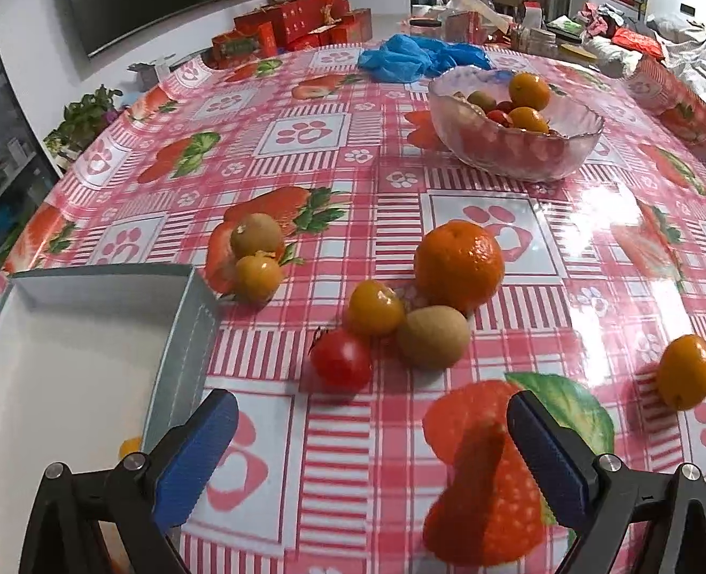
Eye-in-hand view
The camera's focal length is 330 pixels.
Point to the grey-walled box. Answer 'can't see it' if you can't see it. (184, 355)
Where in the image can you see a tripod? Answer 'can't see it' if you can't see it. can't see it
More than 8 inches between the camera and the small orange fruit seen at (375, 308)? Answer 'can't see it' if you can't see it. nope
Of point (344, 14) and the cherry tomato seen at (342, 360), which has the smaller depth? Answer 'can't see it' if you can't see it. the cherry tomato seen at (342, 360)
